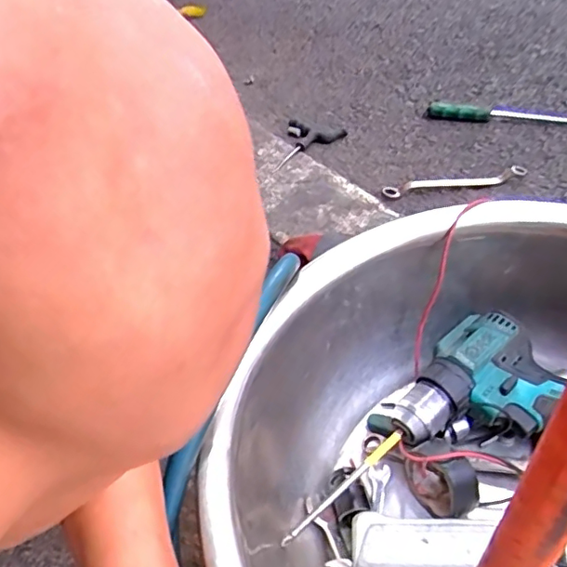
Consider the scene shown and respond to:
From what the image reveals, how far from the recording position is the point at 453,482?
423 mm

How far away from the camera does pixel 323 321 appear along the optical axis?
0.481 metres

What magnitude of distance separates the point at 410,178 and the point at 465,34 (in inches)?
18.35

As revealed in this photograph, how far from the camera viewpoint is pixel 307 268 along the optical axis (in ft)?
1.495

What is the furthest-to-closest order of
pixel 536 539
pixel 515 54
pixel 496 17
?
pixel 496 17 > pixel 515 54 > pixel 536 539

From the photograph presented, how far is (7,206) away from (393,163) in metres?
0.782

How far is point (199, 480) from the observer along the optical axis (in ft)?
1.151

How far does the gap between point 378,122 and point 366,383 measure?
52.6 cm

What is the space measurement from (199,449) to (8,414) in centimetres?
26.6

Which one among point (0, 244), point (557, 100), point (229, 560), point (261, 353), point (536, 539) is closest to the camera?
point (0, 244)

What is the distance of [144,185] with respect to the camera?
0.099m

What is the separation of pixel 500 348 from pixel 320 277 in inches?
6.43

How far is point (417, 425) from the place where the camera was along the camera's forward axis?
1.483ft

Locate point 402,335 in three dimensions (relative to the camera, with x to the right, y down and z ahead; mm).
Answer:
(112, 49, 535)

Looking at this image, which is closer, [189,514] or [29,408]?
[29,408]

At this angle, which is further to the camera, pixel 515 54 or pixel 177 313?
pixel 515 54

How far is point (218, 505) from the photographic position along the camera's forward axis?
0.342m

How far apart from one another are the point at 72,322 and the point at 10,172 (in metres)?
0.027

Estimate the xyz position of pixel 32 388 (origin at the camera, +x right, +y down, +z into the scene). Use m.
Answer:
(-0.046, 0.019, 0.104)

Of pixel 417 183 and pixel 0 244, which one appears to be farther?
pixel 417 183

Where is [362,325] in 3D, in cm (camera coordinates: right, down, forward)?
(7.1, 3.8, 51.1)

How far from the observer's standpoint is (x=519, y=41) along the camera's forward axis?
1.037 metres

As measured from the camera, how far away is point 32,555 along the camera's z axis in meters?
0.448
